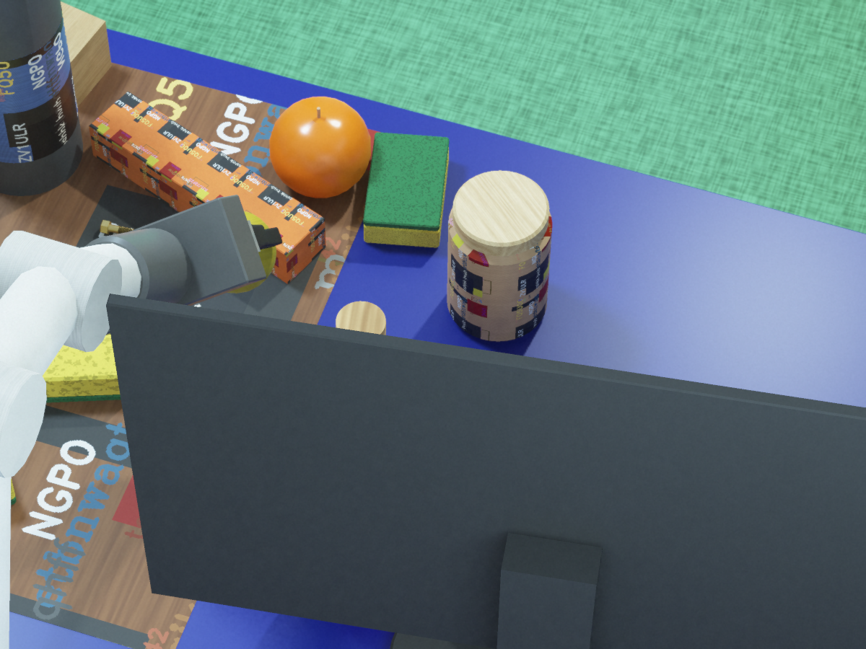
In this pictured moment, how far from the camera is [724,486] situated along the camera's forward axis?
146.9 cm

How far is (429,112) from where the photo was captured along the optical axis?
3.22 metres

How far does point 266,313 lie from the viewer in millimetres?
1981

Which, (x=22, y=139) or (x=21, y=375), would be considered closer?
(x=21, y=375)

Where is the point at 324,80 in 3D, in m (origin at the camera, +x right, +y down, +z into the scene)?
(-0.132, -0.296, 3.250)

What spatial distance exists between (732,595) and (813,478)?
0.460 ft

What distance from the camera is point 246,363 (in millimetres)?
1456

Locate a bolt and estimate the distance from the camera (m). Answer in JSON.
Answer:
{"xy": [112, 228], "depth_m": 2.017}

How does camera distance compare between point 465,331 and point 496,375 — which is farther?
point 465,331

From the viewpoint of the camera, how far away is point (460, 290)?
1.93 metres

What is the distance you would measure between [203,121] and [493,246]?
324mm

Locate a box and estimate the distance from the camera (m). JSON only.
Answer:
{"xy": [201, 177], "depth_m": 2.008}

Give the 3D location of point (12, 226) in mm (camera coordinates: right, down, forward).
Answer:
(-317, -74, 2026)

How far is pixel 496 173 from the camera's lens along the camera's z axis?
1907mm

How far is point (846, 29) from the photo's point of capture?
10.835ft

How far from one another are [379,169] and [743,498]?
62.6cm

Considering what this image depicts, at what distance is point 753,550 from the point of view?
1.52 meters

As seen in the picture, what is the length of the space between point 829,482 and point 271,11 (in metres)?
1.97

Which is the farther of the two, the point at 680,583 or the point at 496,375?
the point at 680,583
